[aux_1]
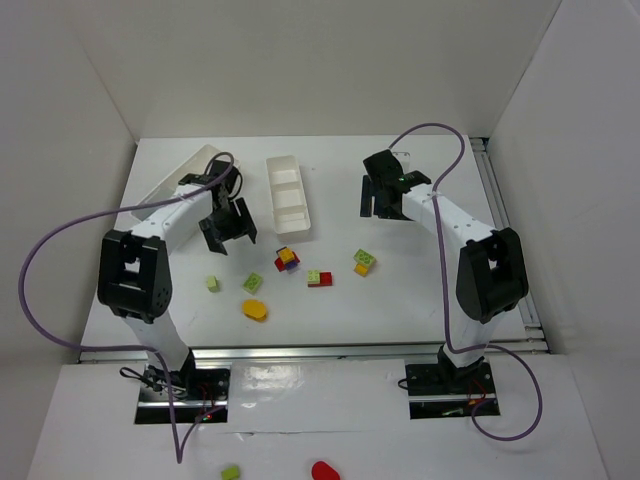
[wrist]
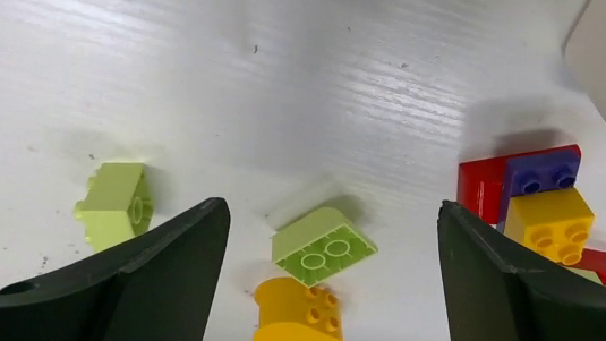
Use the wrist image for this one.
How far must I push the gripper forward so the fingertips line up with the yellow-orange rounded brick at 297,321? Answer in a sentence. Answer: Looking down the gripper's axis, the fingertips are behind the yellow-orange rounded brick at 297,321 by 0.4 inches.
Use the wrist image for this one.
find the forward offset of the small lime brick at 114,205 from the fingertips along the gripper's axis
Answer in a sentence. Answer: In the gripper's forward direction, the gap from the tips to the small lime brick at 114,205 measures 0.9 inches.
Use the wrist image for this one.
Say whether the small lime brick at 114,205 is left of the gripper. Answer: yes
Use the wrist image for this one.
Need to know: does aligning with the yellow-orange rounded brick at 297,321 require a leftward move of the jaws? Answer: yes
